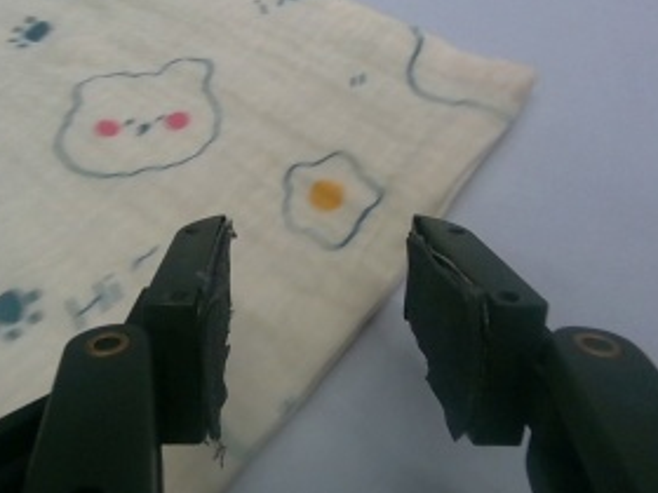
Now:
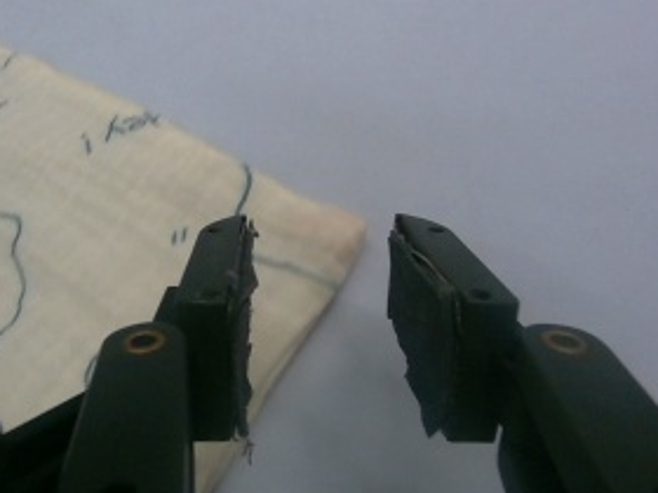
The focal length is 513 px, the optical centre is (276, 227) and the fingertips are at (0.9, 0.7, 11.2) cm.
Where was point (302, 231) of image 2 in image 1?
[476, 75]
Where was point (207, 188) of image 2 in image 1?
[381, 43]
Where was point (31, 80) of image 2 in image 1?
out of view
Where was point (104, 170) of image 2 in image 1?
[281, 27]
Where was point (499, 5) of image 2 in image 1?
out of view
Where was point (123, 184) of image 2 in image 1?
[301, 38]
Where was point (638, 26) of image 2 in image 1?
out of view
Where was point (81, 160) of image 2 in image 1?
[258, 19]
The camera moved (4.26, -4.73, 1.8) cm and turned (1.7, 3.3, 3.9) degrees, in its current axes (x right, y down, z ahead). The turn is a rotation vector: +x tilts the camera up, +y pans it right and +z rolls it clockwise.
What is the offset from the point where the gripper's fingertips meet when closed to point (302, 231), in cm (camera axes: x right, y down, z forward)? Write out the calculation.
In image 1: (476, 75)
Lens distortion: small
Without the rotation = (476, 75) rotated by (-1.7, -3.3, -3.9) degrees = (431, 82)
Shift in y = 82 − 231 = -149 px
Pixels from centre = 82 − 227 = -145 px
Depth = (focal length × move down − pixels from centre × move ahead) / shift = (513 × (-4.73) − (-145) × 1.8) / (-149) = (-2426.49 − (-261)) / (-149) = -2165.49 / (-149) = 14.5 cm
Right of the camera = (x − centre x) × depth / focal length = (302 − 276) × 14.5 / 513 = 0.7 cm
Down from the camera = (y − centre y) × depth / focal length = (231 − 227) × 14.5 / 513 = 0.1 cm
Offset = (right, down, depth) − fingertips = (0.7, 0.1, 14.5) − (0.9, 0.7, 11.2) = (-0.2, -0.6, 3.3) cm
Is that point where the fingertips would close? no
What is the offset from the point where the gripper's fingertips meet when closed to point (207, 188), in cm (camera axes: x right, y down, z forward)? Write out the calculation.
In image 1: (381, 43)
Lens distortion: small
Without the rotation = (381, 43) rotated by (-1.7, -3.3, -3.9) degrees = (338, 56)
Shift in y = 56 − 188 = -132 px
Pixels from centre = 56 − 227 = -171 px
Depth = (focal length × move down − pixels from centre × move ahead) / shift = (513 × (-4.73) − (-171) × 1.8) / (-132) = (-2426.49 − (-307.8)) / (-132) = -2118.69 / (-132) = 16.1 cm
Right of the camera = (x − centre x) × depth / focal length = (207 − 276) × 16.1 / 513 = -2.2 cm
Down from the camera = (y − centre y) × depth / focal length = (188 − 227) × 16.1 / 513 = -1.2 cm
Offset = (right, down, depth) − fingertips = (-2.2, -1.2, 16.1) − (0.9, 0.7, 11.2) = (-3.1, -1.9, 4.9) cm
Is that point where the fingertips would close? no
